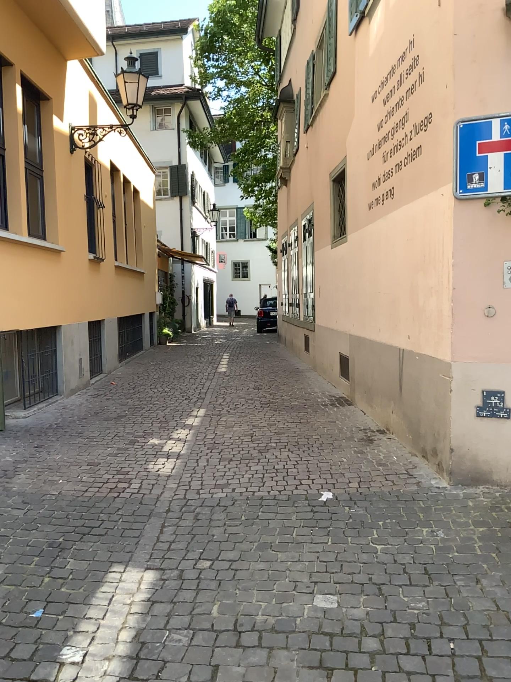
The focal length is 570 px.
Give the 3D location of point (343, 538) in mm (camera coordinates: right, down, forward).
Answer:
(518, 1187, 3383)

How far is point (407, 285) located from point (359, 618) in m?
3.01

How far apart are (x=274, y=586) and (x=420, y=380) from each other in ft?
7.81

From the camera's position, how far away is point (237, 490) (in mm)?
4266

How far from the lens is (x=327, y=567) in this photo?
9.95 ft

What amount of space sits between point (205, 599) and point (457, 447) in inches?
92.7

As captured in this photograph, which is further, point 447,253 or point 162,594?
point 447,253

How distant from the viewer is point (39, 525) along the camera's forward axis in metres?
3.62

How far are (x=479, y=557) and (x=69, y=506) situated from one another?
8.70ft

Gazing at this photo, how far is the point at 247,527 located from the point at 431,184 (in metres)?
2.86

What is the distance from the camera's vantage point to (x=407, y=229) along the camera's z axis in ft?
15.9

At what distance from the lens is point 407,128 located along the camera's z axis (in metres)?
4.80

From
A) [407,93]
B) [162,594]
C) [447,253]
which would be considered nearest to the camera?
[162,594]

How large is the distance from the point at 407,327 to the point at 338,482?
1.49 meters

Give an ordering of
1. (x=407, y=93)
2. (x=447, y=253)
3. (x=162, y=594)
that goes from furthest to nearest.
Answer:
(x=407, y=93) > (x=447, y=253) > (x=162, y=594)

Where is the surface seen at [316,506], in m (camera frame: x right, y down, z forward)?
(0.41, 1.15, 3.90)

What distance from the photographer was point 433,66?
4.22 metres

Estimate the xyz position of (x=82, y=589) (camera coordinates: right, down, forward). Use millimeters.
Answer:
(-887, 1272, 2891)

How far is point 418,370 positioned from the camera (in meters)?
4.72

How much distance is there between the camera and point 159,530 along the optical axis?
3584mm

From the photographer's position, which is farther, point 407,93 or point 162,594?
point 407,93

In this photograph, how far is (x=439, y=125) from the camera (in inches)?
164
